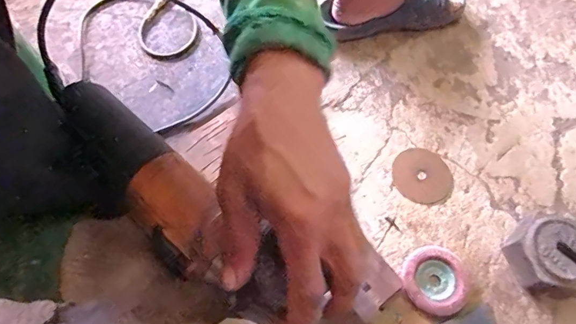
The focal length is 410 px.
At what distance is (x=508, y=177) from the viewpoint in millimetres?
594

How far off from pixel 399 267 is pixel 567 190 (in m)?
0.28

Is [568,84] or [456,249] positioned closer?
[456,249]

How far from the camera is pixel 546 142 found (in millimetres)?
622

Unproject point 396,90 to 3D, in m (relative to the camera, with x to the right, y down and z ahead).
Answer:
(0.178, -0.117, 0.666)

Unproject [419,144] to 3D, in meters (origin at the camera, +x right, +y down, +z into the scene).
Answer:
(0.201, -0.027, 0.620)

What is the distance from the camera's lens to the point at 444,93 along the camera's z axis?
65.8 cm

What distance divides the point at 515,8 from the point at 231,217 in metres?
0.74

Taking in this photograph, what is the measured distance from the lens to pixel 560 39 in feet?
2.32

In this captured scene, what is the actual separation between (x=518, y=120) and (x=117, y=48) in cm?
66.2

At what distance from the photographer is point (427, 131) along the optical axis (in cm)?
63.0

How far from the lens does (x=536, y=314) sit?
511mm

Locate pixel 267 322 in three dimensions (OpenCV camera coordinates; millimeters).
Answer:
(-14, 111, 285)

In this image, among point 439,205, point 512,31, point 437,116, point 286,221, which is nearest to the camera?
point 286,221

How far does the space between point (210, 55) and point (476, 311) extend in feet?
1.77

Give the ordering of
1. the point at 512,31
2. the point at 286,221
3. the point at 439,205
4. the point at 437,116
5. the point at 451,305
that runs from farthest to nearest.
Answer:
1. the point at 512,31
2. the point at 437,116
3. the point at 439,205
4. the point at 451,305
5. the point at 286,221

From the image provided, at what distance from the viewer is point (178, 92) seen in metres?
0.65

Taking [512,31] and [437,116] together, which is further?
[512,31]

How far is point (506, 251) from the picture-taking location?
0.54 metres

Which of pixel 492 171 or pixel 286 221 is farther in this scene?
pixel 492 171

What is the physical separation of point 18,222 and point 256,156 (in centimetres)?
19.1

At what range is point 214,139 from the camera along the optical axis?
23.88 inches

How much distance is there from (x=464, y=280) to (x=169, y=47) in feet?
1.88
